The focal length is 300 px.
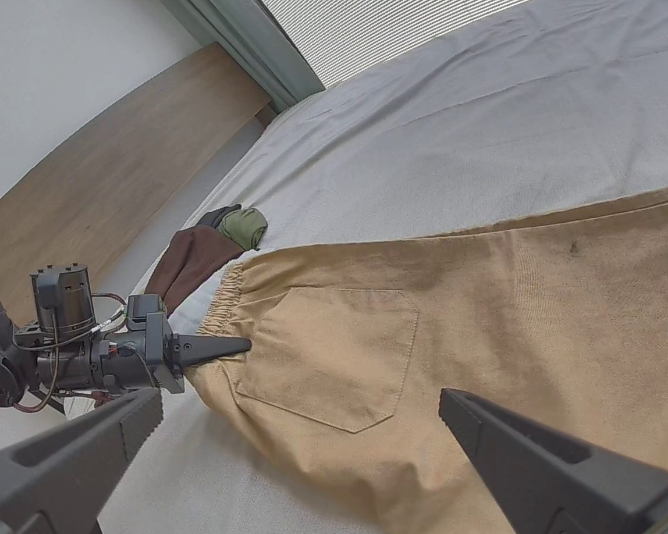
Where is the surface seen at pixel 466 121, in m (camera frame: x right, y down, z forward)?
(0.198, -0.207, 0.398)

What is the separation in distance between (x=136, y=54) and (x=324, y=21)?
78.7 centimetres

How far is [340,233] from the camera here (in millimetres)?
402

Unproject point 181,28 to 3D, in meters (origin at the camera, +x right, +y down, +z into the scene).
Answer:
(-0.674, -1.086, 1.019)

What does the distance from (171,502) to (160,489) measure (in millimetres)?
29

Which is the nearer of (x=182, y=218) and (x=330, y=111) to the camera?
(x=330, y=111)

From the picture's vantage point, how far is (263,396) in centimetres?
23.3

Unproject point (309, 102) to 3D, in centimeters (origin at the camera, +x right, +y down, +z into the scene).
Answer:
(-8.9, -67.0, 112.8)

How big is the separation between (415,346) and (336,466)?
0.333 ft

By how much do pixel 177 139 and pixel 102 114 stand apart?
286mm

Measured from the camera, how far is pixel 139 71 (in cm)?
88.6

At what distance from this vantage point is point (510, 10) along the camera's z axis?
0.654m

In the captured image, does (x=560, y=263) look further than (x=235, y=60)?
No

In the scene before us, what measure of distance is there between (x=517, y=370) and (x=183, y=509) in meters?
0.322

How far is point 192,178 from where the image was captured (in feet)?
3.310

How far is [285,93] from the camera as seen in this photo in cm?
123.5

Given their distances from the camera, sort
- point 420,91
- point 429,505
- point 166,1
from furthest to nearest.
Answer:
point 166,1, point 420,91, point 429,505

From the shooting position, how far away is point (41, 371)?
197mm

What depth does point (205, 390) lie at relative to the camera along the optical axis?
0.254 m

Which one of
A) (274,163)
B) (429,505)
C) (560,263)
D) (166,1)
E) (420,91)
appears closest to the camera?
(429,505)

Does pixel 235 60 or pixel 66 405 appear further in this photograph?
pixel 235 60

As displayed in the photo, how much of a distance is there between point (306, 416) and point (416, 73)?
2.574ft

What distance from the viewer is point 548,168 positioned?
26.2 centimetres
